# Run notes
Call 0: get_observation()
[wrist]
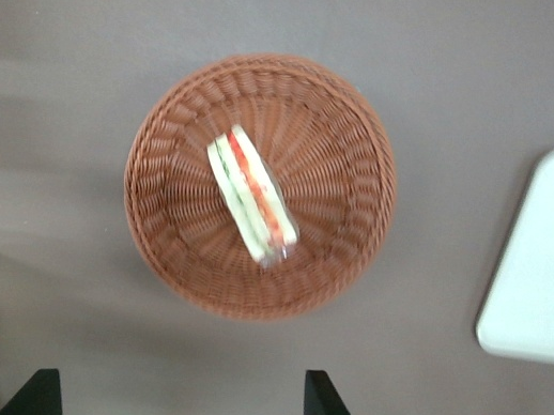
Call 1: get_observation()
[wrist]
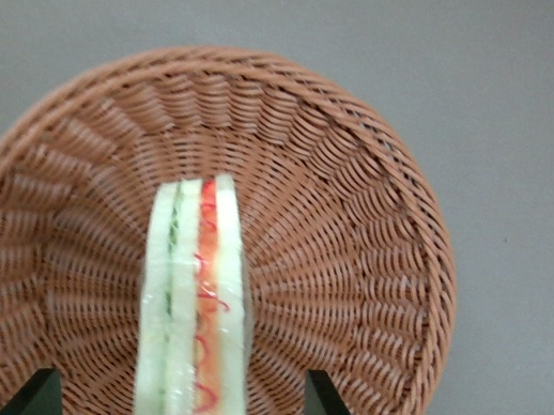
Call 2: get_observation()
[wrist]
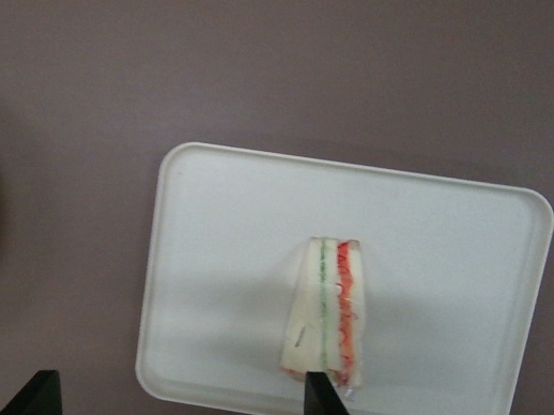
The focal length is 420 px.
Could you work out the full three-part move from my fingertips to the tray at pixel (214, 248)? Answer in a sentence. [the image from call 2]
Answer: The fingertips will meet the tray at pixel (214, 248) after a gripper-frame move of 1.1 centimetres to the right, 0.3 centimetres up and 26.3 centimetres forward.
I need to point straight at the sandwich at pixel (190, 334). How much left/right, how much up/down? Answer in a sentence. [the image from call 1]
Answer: The end effector points straight at the sandwich at pixel (190, 334) after shifting 0.1 centimetres to the right and 1.0 centimetres up.
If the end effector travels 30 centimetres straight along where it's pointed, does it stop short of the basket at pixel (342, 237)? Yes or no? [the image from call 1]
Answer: no
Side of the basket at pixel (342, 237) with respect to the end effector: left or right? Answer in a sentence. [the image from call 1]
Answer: The basket at pixel (342, 237) is positioned to the gripper's right.
